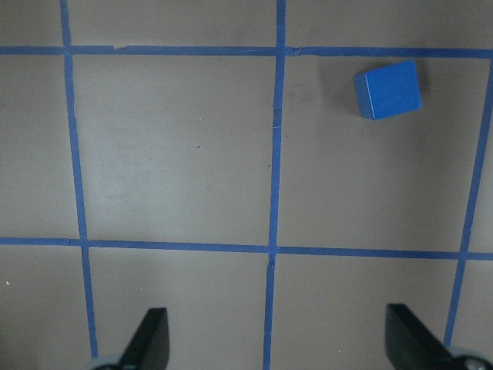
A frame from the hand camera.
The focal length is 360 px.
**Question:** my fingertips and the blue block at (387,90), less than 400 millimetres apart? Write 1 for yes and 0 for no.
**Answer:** 1

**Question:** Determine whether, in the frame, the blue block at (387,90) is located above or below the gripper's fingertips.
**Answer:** above

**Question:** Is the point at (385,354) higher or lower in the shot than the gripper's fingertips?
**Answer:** lower

